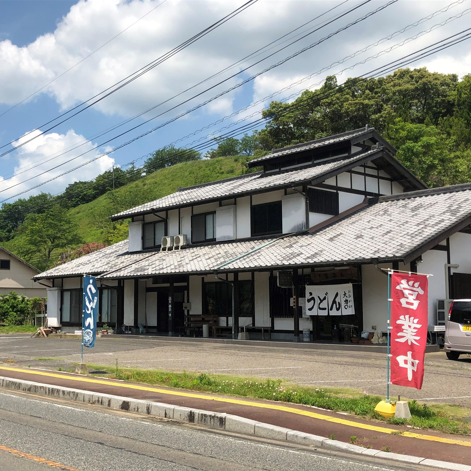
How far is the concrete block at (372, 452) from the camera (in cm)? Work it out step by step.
Edges: (364, 448), (381, 451)
True span ≈ 19.1 cm
Span in pixels = √((381 - 364)² + (451 - 448)²) = 17 px
Focal length ≈ 520 px
Depth = focal length · true span / span in pixels = 520 · 19.1 / 17 = 584.2 cm
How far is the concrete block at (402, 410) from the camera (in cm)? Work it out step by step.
Edges: (402, 400), (402, 418)
True span ≈ 24.2 cm
Span in pixels = 418 - 400 = 18 px
Depth = focal length · true span / span in pixels = 520 · 24.2 / 18 = 699.1 cm
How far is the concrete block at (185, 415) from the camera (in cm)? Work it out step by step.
Edges: (173, 412), (197, 416)
True span ≈ 37.4 cm
Span in pixels = √((197 - 173)² + (416 - 412)²) = 24 px
Depth = focal length · true span / span in pixels = 520 · 37.4 / 24 = 810.3 cm
